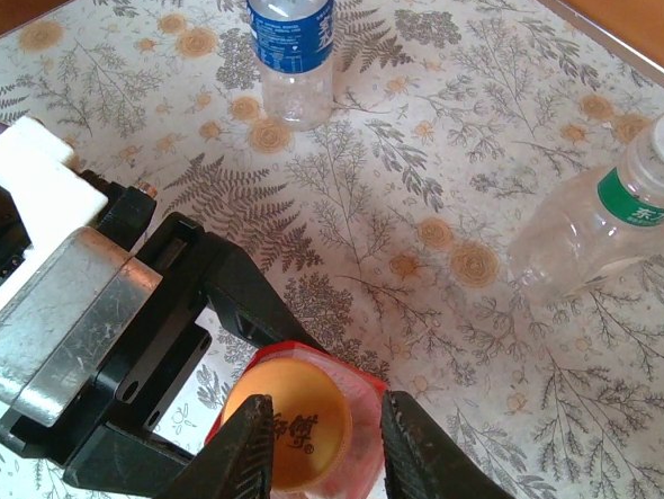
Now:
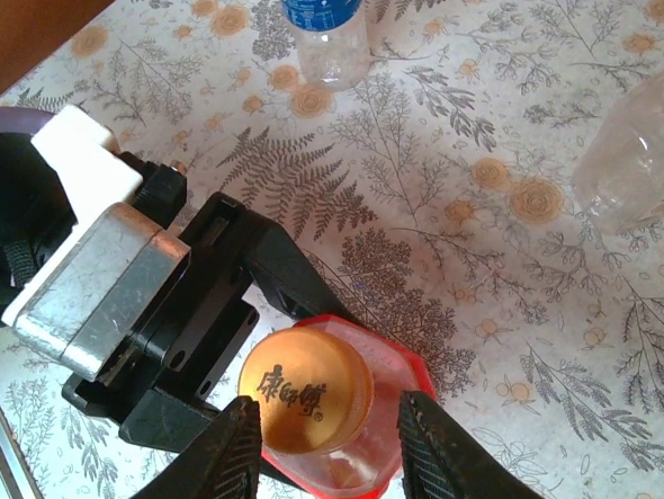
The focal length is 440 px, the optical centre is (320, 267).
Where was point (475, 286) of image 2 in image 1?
[411, 342]
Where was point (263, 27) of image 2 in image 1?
[230, 55]
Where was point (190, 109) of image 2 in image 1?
[143, 125]
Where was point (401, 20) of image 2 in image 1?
[365, 73]
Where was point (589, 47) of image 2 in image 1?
[531, 129]
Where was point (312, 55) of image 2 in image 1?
[276, 93]
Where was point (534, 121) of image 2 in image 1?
[478, 189]
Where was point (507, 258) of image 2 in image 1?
[443, 317]
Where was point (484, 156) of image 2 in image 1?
[431, 215]
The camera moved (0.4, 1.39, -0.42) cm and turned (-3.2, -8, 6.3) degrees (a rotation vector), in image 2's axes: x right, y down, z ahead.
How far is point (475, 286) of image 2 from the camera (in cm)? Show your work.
Same point in image 1: (411, 342)
Lens distortion: small
Without the rotation = (411, 342) rotated by (3.2, 8, -6.3) degrees = (483, 305)
Shift in y = 305 - 286 = 19 px
Pixels from centre = 305 - 267 = 38 px
Depth = (focal length · move down - pixels from centre · move ahead) / shift = (440 · 1.39 - 38 · (-0.42)) / 19 = (611.6 - (-15.96)) / 19 = 627.56 / 19 = 33.0 cm
